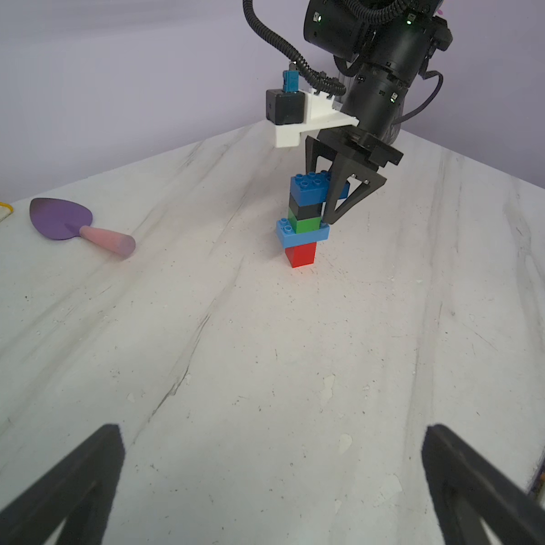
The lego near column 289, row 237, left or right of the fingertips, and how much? right 1.3 cm
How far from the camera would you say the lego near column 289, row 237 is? 38.4 cm
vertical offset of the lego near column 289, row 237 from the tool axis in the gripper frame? down 5.3 cm
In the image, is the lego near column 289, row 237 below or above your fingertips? above
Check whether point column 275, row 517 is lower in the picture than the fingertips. yes
